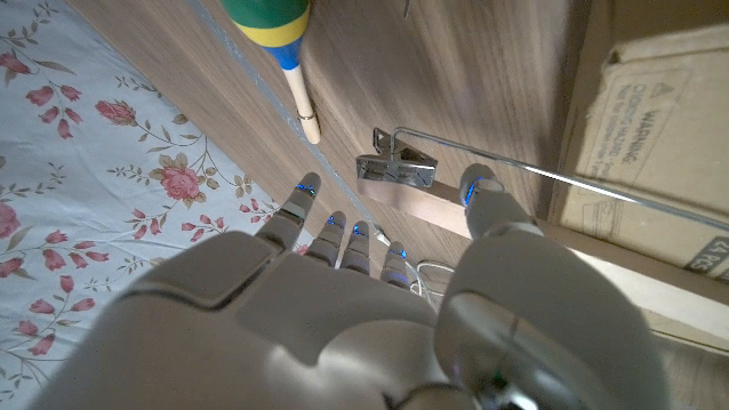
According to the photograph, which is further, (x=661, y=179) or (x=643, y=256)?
(x=643, y=256)

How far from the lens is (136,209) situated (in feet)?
1.39

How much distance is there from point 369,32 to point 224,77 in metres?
0.22

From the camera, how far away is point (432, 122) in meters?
0.22

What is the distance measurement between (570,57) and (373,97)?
140 mm

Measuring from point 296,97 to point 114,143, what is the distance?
36.4 cm

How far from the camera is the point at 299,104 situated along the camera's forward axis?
10.06 inches

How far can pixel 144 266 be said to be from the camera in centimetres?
43.0

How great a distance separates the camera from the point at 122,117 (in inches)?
16.38

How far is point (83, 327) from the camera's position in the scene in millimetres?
381

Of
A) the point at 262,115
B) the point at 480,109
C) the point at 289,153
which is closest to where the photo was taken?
the point at 480,109

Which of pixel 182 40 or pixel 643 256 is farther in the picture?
pixel 182 40

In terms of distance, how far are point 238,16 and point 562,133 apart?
8.86 inches

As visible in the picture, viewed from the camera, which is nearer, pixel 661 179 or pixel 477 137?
pixel 661 179

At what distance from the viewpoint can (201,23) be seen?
0.27 metres

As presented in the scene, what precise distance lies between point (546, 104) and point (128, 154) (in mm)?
561

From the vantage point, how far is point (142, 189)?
43.0cm

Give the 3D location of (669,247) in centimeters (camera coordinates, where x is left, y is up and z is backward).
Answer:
(-15.7, -2.0, -12.7)

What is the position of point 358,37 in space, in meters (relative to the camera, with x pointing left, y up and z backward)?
(0.004, 0.117, -0.196)

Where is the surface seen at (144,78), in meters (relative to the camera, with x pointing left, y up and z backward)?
(0.362, 0.193, -0.433)

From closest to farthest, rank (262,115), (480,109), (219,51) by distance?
(480,109)
(219,51)
(262,115)

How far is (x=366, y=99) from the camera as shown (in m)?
0.24

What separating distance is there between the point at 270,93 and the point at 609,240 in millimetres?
322
